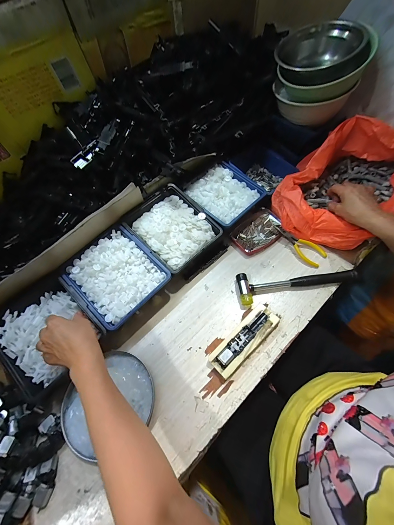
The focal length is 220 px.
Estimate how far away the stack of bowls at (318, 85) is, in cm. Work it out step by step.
Edges: (323, 23), (323, 123)
True size parallel to the image plane ≈ 20.9 cm
Apparent size = 123 − 23 = 100 px
Distance = focal length × true size ÷ apparent size = 220 × 20.9 ÷ 100 = 46.0 cm
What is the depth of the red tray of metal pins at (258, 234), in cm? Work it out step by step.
Edges: (238, 248), (277, 217)
True size parallel to the image plane ≈ 11.2 cm
Apparent size = √((277 − 238)² + (248 − 217)²) = 50 px
Distance = focal length × true size ÷ apparent size = 220 × 11.2 ÷ 50 = 49.3 cm
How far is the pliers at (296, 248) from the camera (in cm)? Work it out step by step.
Edges: (271, 222), (326, 257)
True size parallel to the image plane ≈ 14.0 cm
Apparent size = √((326 − 271)² + (257 − 222)²) = 65 px
Distance = focal length × true size ÷ apparent size = 220 × 14.0 ÷ 65 = 47.4 cm
